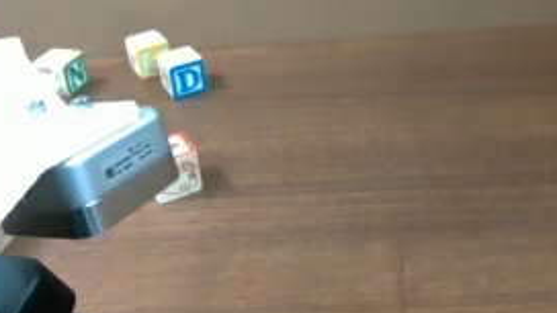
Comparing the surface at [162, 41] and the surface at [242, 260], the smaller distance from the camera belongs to the surface at [242, 260].
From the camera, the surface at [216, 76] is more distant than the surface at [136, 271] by 19.5 centimeters.
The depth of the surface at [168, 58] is 54.8 centimeters.
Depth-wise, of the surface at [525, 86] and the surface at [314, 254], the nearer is the surface at [314, 254].
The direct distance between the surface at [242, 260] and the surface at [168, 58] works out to 22.7 centimeters.
